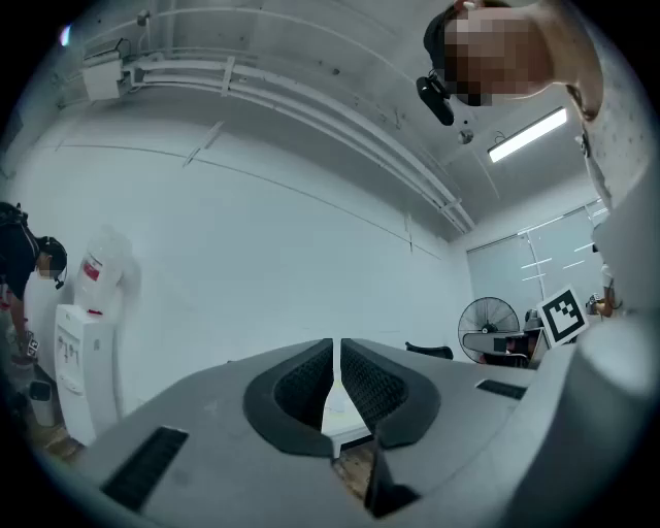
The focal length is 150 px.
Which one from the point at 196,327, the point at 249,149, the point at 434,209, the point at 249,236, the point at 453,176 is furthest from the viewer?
the point at 434,209

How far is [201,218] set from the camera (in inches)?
33.07

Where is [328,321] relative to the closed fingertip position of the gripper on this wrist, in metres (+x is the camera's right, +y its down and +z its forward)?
(-0.031, 0.370, 0.971)

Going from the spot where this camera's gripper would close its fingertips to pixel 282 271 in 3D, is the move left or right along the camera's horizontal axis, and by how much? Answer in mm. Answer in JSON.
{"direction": "left", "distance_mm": 344}

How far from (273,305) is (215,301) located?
358 mm

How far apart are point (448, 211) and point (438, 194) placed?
0.38 m

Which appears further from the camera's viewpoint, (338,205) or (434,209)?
(434,209)

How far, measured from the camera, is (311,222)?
4.079ft

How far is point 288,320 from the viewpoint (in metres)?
0.95

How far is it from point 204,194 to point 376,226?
1583 mm

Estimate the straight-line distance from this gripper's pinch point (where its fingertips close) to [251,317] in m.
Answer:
0.94

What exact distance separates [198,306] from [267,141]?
1565 millimetres

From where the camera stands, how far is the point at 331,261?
123.0cm

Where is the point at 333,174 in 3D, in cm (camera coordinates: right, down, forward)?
(2.2, -95.0, 154.8)

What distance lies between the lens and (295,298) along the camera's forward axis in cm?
101.7

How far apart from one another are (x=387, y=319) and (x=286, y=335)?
903 millimetres

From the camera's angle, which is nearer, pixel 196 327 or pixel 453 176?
pixel 196 327

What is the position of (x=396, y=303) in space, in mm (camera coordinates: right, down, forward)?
(642, 407, 1448)

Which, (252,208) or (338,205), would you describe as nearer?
(252,208)

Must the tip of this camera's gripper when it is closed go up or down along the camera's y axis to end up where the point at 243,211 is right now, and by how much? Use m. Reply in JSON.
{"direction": "up", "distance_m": 0.416}

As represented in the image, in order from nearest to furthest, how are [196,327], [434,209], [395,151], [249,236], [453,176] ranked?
[196,327] → [249,236] → [395,151] → [453,176] → [434,209]

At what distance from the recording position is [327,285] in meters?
1.16

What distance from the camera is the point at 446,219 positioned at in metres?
2.74

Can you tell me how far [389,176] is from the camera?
7.022 feet

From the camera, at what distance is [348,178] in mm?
1638

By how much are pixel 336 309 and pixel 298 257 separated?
18.97 inches

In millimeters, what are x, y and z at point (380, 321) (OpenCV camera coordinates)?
(427, 517, 1291)
